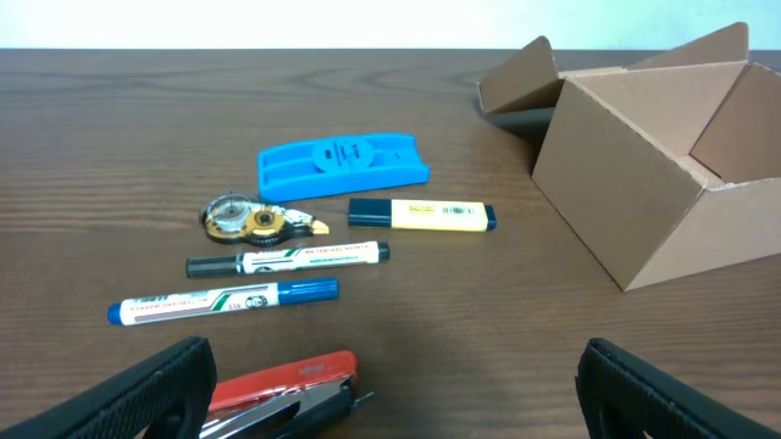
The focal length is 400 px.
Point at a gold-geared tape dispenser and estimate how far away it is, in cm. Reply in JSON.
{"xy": [239, 220], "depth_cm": 30.1}
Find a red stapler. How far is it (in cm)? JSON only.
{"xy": [283, 401], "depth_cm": 20.1}
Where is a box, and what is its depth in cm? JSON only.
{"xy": [657, 172], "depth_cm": 23.5}
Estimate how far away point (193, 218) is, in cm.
31.4
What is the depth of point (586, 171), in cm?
29.6
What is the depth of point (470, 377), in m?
0.233
